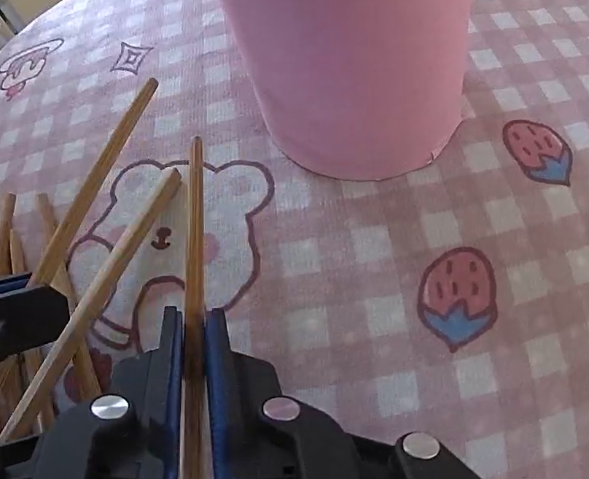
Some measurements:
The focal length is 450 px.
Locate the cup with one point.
[337, 25]
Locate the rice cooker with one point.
The camera can't see the rice cooker from here.
